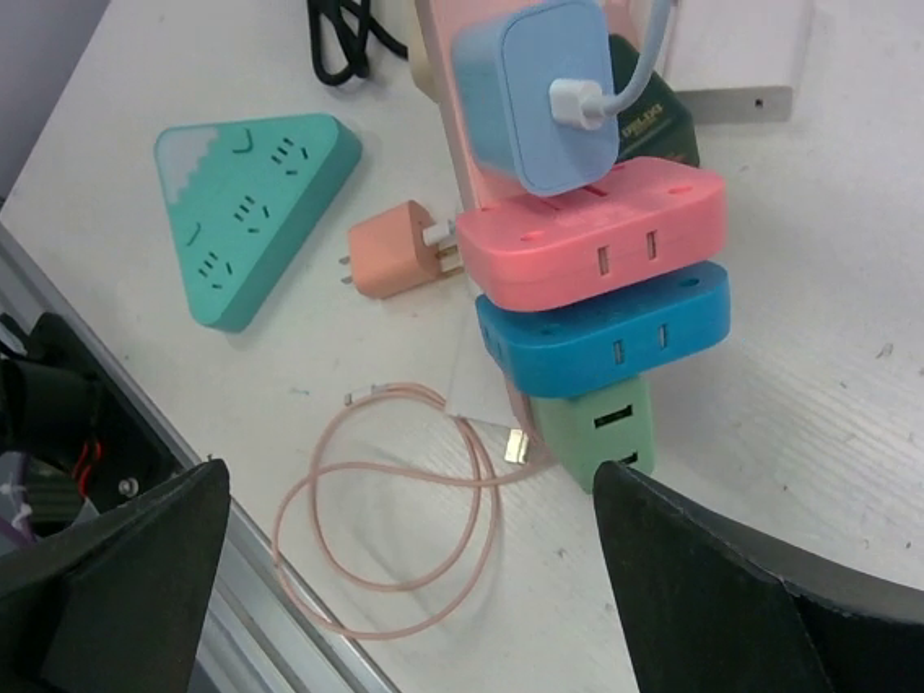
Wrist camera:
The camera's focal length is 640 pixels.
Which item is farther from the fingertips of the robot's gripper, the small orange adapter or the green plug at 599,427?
The small orange adapter.
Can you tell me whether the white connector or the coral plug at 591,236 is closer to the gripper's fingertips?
The coral plug.
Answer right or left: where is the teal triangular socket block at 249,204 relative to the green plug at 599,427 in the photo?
Left.
